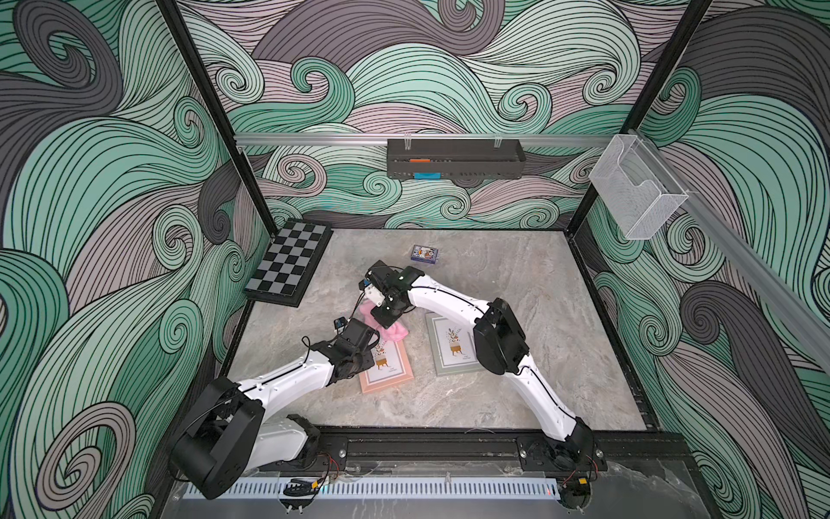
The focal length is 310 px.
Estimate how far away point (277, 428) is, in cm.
58.3
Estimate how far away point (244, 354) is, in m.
0.908
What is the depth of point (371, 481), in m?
0.717
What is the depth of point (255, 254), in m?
1.154
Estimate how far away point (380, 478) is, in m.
0.720
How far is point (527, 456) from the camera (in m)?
0.739
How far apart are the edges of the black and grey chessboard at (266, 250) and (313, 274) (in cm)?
20.6
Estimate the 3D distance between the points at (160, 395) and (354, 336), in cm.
45.9
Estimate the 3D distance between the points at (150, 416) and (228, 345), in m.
0.303
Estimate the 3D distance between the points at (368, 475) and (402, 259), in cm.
66.0
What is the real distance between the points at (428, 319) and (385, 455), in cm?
37.2
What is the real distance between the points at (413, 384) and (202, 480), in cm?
54.0
